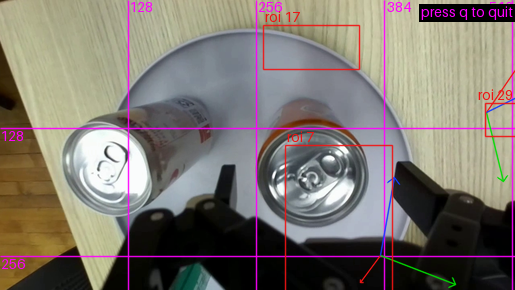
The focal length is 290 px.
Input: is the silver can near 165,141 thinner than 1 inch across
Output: Nope.
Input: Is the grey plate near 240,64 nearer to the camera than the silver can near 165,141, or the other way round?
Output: The silver can is closer to the camera.
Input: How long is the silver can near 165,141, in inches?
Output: That's around 4.4 inches.
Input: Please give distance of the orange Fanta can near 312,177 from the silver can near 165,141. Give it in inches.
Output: Approximately 3.4 inches.
